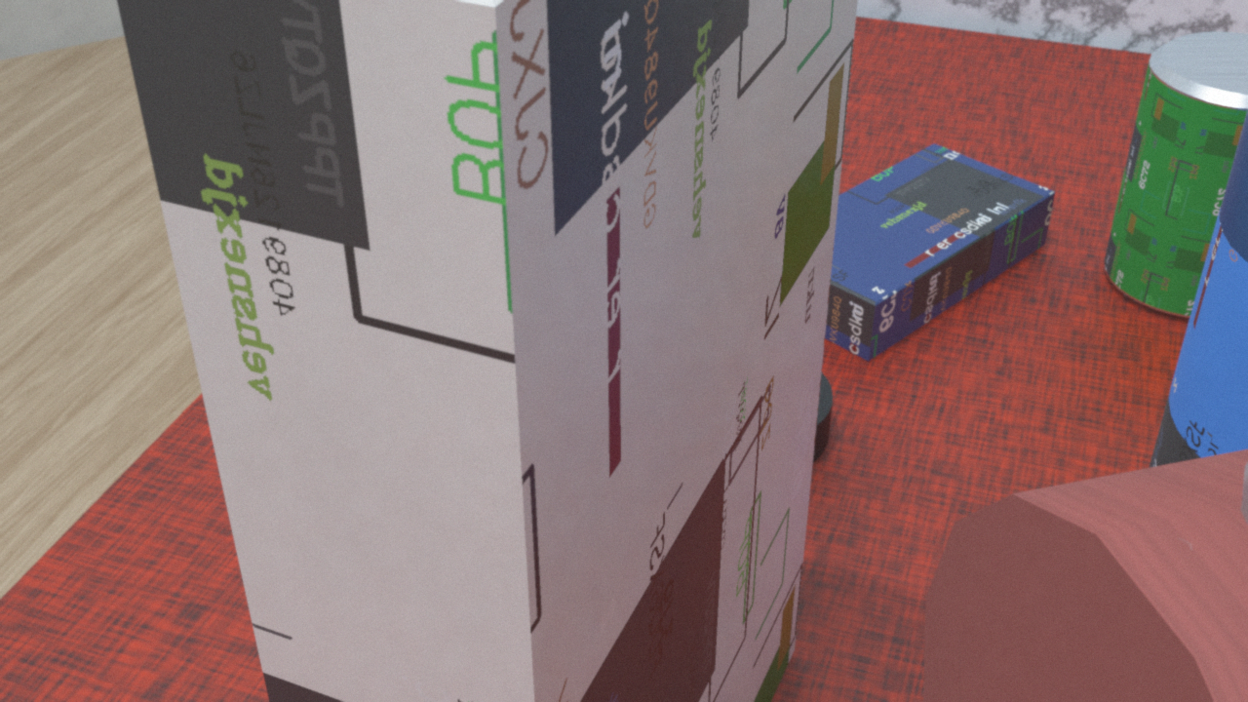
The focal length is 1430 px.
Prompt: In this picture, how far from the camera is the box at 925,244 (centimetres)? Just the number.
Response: 63.7

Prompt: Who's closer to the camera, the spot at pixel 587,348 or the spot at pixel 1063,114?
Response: spot at pixel 587,348

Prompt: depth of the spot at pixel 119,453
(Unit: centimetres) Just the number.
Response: 189.9

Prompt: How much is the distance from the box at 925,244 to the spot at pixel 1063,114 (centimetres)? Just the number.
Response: 22.5

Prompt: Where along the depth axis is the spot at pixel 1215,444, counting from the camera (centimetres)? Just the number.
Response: 41.5

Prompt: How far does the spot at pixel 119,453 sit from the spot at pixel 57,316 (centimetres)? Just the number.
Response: 37.8

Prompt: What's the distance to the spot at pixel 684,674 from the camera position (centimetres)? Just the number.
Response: 34.3

